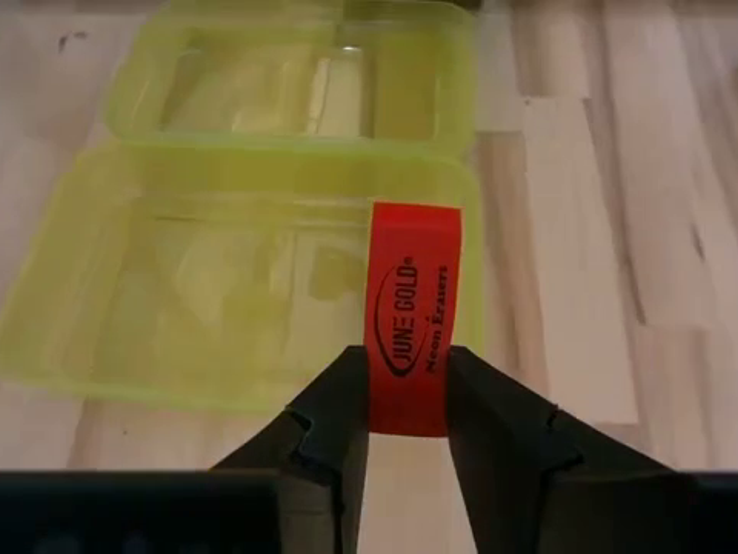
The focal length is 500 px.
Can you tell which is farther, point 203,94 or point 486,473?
point 203,94

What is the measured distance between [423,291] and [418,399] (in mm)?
23

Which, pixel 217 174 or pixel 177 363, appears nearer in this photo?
pixel 177 363

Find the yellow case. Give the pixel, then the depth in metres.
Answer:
[246, 268], 0.271 metres

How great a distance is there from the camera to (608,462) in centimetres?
6.0

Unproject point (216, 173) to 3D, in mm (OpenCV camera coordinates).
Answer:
(-85, -58, 277)

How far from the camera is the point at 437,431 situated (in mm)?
106

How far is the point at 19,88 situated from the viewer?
0.332 metres

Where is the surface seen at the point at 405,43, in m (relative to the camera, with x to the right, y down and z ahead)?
(0.024, -0.157, 0.337)

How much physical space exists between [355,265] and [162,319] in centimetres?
10.6

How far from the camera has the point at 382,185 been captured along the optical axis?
0.277m

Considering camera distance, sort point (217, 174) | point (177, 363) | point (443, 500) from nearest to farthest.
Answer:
point (443, 500) < point (177, 363) < point (217, 174)

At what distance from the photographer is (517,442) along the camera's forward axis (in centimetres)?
6.8

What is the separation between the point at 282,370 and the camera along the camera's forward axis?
0.248 meters

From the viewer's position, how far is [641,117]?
31.1 cm

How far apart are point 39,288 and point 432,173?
0.668 feet

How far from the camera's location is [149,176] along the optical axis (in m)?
0.276

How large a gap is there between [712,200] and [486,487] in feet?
0.925
